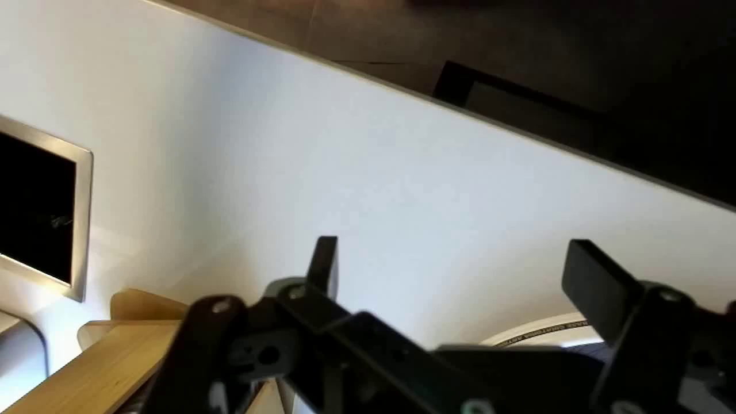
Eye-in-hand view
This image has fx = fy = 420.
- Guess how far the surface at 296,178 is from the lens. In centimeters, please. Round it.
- Estimated at 36 cm.
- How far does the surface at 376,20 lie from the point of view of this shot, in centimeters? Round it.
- It's roughly 103 cm from the lens.
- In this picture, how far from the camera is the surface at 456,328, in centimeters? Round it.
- 37 cm.
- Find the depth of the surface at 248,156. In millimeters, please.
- Around 368 mm.
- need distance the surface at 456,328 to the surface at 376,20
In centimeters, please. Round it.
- ~87 cm
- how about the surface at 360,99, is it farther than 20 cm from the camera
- yes
